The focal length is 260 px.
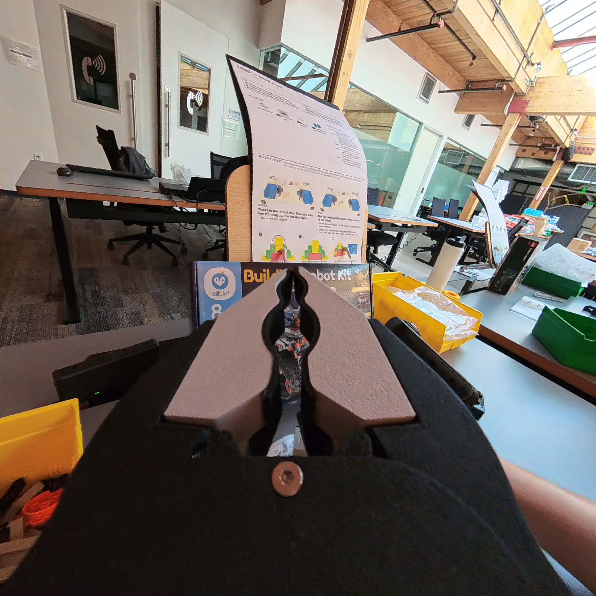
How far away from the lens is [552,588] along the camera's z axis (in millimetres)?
42

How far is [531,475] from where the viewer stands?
31.0cm

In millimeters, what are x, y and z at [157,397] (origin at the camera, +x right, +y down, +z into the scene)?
(-37, 26, 70)

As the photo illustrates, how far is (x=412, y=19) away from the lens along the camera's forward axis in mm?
4078

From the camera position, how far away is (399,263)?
4.292 metres

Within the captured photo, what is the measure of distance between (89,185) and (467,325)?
1725 millimetres

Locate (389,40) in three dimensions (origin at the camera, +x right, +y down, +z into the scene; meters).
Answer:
(1.503, -4.236, 4.303)

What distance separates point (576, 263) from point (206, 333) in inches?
74.62

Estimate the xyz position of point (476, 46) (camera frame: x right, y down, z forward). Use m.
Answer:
(2.983, -4.213, 4.397)

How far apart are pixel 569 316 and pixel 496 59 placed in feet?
17.981

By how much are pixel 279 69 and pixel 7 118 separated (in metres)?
3.303

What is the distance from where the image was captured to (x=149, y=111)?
3.381 metres

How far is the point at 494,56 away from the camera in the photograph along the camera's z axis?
404.2 centimetres

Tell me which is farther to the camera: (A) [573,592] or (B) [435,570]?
(A) [573,592]

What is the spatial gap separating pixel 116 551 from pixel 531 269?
197.0 centimetres

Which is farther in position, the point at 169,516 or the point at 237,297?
the point at 237,297

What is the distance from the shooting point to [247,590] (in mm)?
39

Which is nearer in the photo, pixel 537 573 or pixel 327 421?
pixel 537 573

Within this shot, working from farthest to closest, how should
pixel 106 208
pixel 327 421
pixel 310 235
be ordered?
pixel 106 208, pixel 310 235, pixel 327 421

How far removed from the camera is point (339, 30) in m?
2.648

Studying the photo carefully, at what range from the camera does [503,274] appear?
120.6 centimetres

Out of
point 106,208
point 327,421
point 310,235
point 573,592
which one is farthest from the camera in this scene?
point 106,208

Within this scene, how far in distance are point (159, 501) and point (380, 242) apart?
134.70 inches
